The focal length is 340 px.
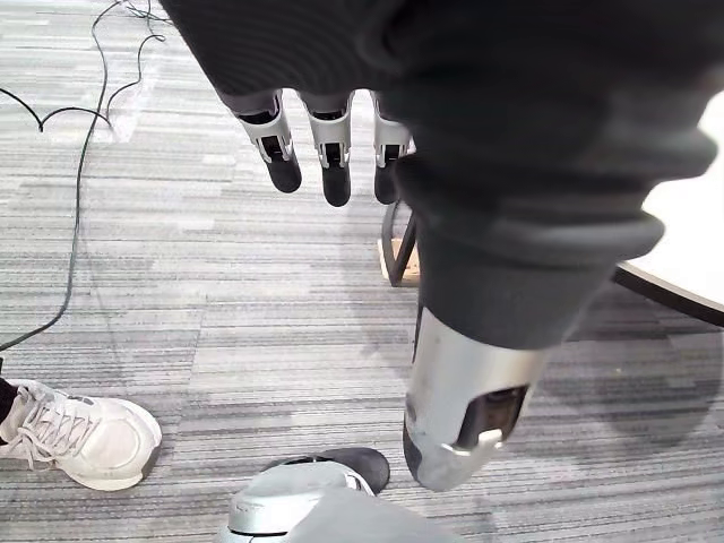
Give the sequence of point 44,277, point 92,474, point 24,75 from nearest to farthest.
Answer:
point 92,474 → point 44,277 → point 24,75

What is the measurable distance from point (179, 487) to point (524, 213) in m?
0.666

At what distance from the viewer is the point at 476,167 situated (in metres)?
0.060

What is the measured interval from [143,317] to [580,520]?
2.890 ft

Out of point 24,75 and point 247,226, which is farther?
point 24,75

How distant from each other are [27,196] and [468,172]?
1.122 meters

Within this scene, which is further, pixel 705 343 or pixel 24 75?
pixel 24 75

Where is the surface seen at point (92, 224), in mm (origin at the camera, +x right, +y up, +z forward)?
(-636, 130, 778)

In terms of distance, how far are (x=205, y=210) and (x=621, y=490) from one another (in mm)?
1046

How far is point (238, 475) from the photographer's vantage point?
55.3 centimetres

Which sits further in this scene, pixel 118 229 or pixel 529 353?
pixel 118 229

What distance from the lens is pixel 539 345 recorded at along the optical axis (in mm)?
78

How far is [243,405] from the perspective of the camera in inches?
24.12

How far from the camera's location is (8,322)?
635 mm

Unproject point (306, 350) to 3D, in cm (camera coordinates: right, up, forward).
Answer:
(-13.2, -13.7, 68.3)

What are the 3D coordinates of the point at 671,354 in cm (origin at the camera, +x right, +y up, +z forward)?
(68.8, -16.8, 78.6)

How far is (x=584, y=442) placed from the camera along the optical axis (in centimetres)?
65.4

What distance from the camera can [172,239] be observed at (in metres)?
0.785

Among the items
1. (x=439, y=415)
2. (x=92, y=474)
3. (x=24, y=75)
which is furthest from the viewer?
(x=24, y=75)

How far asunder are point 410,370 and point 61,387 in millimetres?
621

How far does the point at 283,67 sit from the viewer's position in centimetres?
7.5

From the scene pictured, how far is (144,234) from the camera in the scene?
2.561ft

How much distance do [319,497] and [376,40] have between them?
300mm
